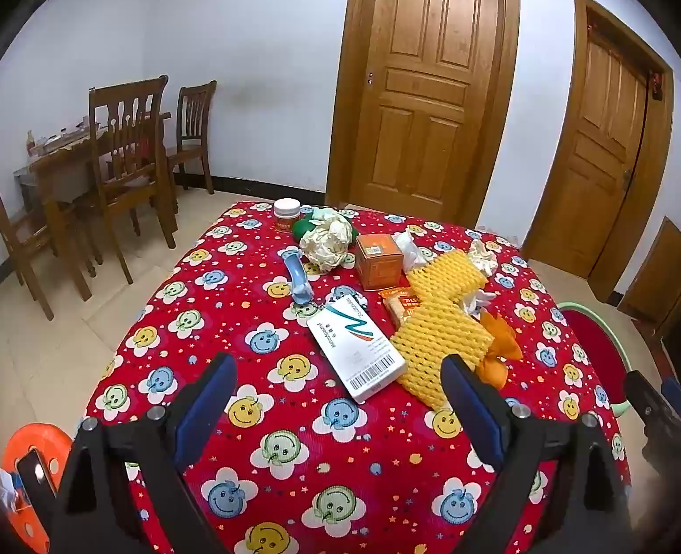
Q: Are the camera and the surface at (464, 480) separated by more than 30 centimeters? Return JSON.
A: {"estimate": false}
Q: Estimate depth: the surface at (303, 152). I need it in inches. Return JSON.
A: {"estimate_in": 63.7}
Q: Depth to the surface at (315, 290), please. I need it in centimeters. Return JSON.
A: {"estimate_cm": 30.6}
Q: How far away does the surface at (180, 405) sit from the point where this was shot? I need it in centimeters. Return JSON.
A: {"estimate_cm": 6.7}
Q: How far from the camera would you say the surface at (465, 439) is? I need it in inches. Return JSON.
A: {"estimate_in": 6.7}
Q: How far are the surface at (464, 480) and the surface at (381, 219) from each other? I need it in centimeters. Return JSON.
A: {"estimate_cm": 41.5}
